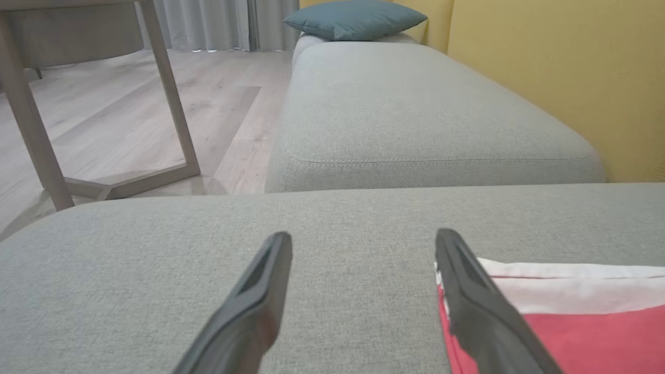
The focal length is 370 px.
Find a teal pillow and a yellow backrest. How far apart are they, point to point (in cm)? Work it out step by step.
Teal pillow: pixel (363, 19), depth ≈ 149.8 cm
Yellow backrest: pixel (659, 31), depth ≈ 53.4 cm
Difference in the image plane ≈ 68.1 cm
Depth difference = 149.8 - 53.4 = 96.4 cm
Distance = √(difference in the image plane² + depth difference²) = √(68.1² + 96.4²) = 118.0 cm
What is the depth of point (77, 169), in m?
1.219
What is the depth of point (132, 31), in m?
0.852
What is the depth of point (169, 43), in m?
3.251
